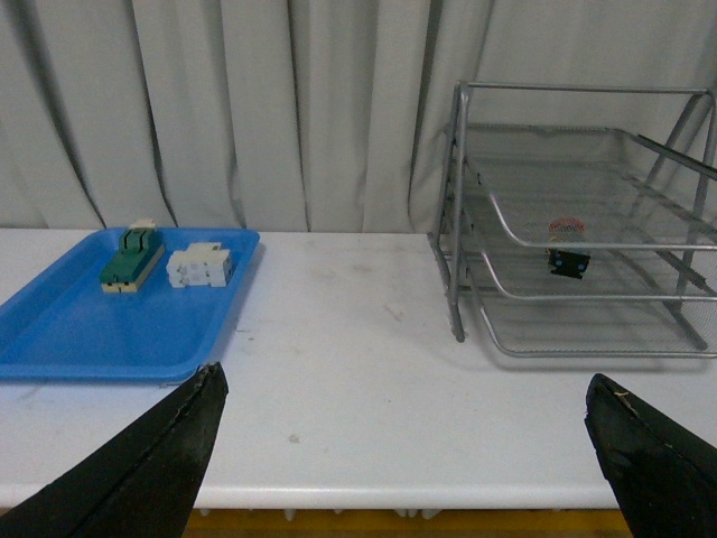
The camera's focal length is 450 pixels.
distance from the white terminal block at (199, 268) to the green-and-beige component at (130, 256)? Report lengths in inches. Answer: Going straight from the white terminal block at (199, 268) to the green-and-beige component at (130, 256) covers 4.6 in.
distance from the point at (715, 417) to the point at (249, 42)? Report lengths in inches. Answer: Going straight from the point at (715, 417) to the point at (249, 42) covers 26.9 in.
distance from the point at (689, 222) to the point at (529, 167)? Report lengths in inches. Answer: Going straight from the point at (689, 222) to the point at (529, 167) covers 9.2 in.
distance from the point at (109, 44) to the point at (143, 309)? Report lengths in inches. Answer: Going straight from the point at (109, 44) to the point at (143, 309) covers 14.4 in.
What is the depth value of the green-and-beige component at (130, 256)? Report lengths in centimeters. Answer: The distance between the lens and the green-and-beige component at (130, 256) is 64.2 cm.
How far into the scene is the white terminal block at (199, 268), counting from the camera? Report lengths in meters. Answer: The camera sees the white terminal block at (199, 268) at a depth of 0.611 m.
